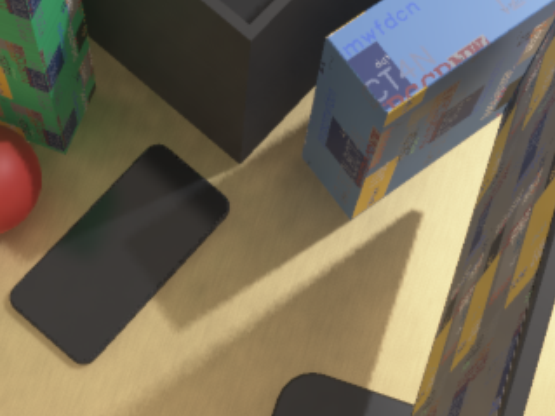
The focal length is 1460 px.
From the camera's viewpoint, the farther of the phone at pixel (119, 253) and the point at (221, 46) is the phone at pixel (119, 253).
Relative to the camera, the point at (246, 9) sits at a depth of 107.9 cm.
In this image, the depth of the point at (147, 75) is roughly 104.0 cm.
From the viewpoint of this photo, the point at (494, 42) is 85.6 cm away.
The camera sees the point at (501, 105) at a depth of 103.7 cm.
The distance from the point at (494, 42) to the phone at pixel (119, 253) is 31.3 cm.
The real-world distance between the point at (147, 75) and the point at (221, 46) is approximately 17.2 cm.
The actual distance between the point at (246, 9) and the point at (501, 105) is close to 20.3 cm.
